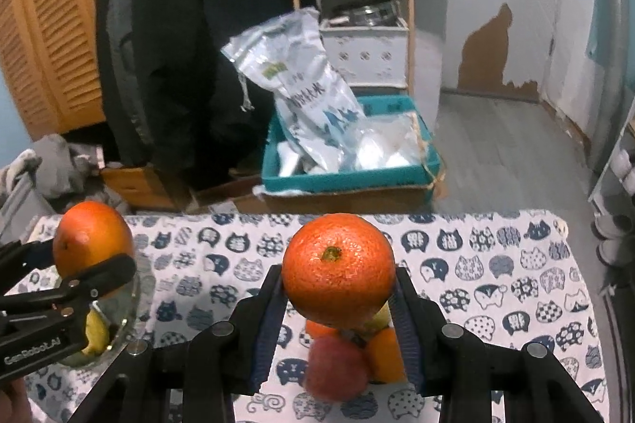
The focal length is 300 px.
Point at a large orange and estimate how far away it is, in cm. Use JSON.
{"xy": [337, 272], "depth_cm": 9.5}
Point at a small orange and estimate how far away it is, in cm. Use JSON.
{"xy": [382, 350], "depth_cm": 26.9}
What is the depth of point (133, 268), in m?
0.14
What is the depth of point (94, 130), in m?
0.85
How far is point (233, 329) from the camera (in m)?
0.07
